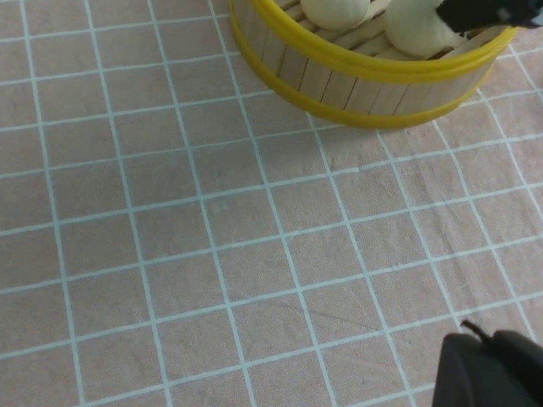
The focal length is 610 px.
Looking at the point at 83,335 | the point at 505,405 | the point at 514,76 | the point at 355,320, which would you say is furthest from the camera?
the point at 514,76

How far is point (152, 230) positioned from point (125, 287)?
0.04 meters

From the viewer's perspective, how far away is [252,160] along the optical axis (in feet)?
1.44

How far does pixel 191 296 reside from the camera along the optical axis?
0.39 m

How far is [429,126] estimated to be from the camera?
1.589ft

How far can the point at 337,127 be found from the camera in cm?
46.7

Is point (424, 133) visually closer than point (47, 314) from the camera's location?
No

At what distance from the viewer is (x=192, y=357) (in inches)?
14.47

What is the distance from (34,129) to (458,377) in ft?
1.25

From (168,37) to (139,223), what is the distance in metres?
0.16

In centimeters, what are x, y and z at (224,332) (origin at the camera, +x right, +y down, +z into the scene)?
(-2.9, 8.0, 37.8)

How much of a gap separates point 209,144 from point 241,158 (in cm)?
2.6

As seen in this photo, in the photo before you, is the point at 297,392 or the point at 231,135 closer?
the point at 297,392

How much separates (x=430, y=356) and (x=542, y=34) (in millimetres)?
321

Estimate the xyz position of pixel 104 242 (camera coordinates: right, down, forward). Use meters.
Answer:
(-0.108, 0.025, 0.392)

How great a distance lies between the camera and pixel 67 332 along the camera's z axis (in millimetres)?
361

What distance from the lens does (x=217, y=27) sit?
19.36 inches

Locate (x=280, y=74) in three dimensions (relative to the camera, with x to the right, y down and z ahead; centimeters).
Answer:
(0.6, -9.5, 45.5)

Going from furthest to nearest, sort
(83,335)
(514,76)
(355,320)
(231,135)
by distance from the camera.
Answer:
(514,76), (231,135), (355,320), (83,335)

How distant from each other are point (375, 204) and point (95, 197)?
0.640ft

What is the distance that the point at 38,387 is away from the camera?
1.129 ft

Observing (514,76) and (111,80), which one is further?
(514,76)

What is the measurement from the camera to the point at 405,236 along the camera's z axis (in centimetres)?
43.4
